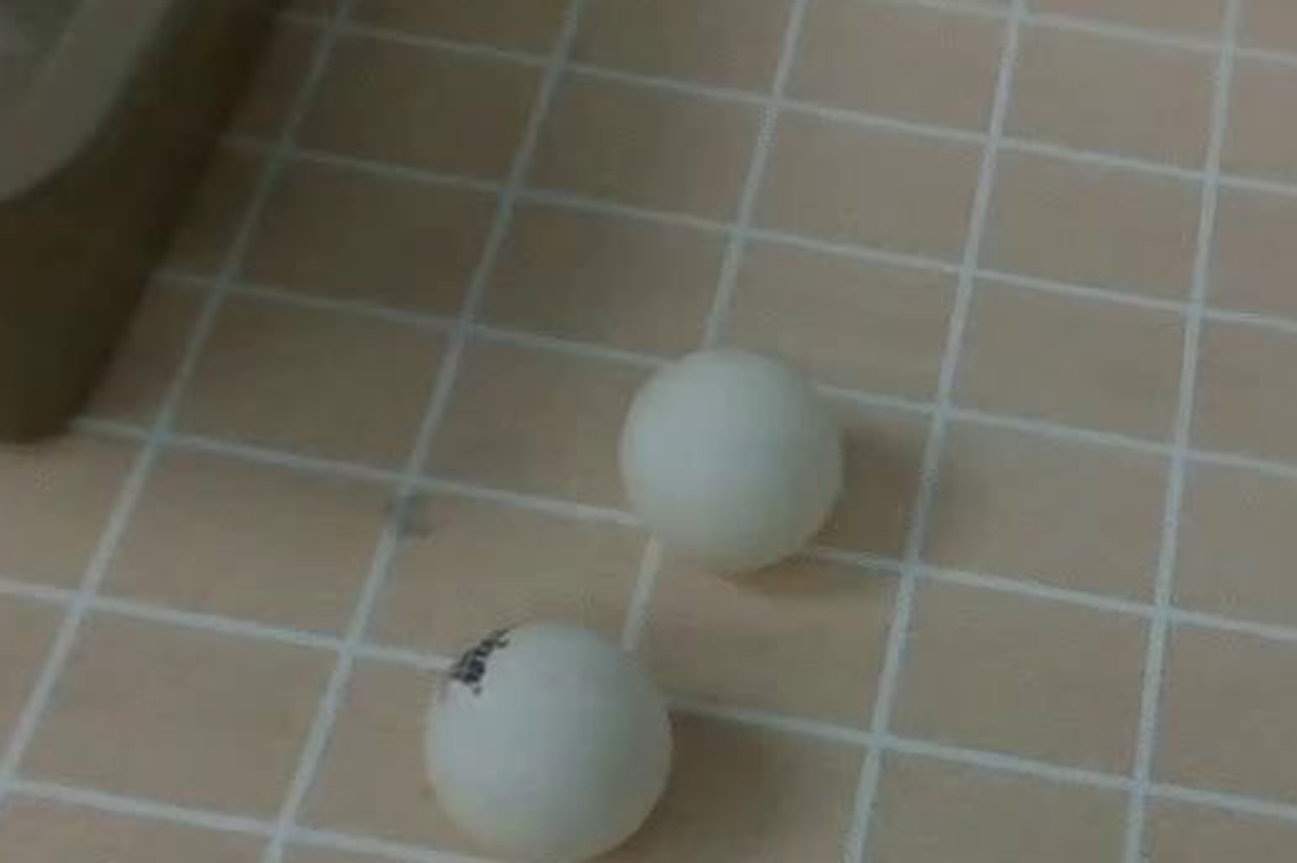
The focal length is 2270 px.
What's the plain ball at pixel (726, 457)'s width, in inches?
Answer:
1.6 inches
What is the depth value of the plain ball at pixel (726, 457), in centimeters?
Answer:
39.6 centimeters
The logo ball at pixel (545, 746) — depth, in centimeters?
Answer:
36.1 centimeters
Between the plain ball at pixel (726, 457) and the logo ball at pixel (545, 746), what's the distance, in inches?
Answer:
2.6 inches
